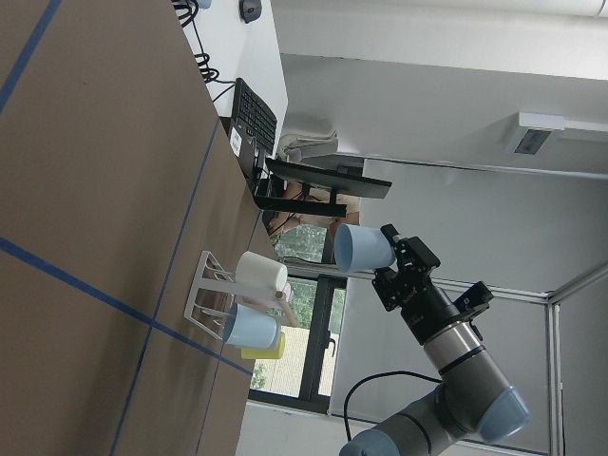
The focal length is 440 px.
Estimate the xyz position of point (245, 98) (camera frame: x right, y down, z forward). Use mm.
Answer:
(-166, -374, 1249)

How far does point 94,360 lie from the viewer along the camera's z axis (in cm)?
54.8

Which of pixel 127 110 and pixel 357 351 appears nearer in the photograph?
pixel 127 110

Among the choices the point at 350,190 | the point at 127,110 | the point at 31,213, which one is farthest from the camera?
the point at 350,190

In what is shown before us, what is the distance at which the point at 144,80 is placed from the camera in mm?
574

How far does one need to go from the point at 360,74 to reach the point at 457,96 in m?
0.551

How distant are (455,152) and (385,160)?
0.473 meters

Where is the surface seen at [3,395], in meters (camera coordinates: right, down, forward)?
(-0.280, 0.154, 0.408)

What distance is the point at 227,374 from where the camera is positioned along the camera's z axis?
1134 millimetres

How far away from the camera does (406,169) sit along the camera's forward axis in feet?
10.108

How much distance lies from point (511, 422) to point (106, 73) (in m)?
0.651

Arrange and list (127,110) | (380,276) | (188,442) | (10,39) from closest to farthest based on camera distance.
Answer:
1. (10,39)
2. (127,110)
3. (380,276)
4. (188,442)

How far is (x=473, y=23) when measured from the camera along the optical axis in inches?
90.91

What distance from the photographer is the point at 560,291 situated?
1334 mm

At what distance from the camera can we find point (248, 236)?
1.152 m

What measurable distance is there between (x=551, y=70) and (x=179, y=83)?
216.7 centimetres

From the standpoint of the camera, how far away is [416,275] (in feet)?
2.296

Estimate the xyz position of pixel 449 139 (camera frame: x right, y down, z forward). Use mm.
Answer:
(924, -581, 2810)

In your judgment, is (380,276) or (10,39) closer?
(10,39)

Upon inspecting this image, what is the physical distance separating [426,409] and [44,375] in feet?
1.589

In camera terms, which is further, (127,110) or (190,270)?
(190,270)

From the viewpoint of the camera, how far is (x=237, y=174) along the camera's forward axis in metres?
1.006

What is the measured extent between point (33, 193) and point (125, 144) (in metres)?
0.160
